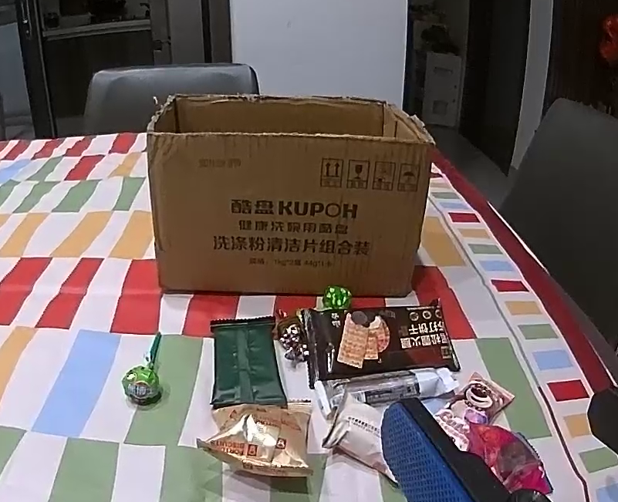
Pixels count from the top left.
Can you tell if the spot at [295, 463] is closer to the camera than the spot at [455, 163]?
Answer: yes
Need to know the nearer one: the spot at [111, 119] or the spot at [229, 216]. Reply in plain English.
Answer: The spot at [229, 216] is nearer the lens.
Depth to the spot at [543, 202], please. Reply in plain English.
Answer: Around 0.911 m.
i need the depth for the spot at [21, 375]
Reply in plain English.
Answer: Somewhere near 0.314 m.
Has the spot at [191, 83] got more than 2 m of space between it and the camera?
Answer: no
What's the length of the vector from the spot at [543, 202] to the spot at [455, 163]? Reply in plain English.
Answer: Roughly 2.260 m.
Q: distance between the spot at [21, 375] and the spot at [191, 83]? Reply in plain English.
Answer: 0.767 m or so.
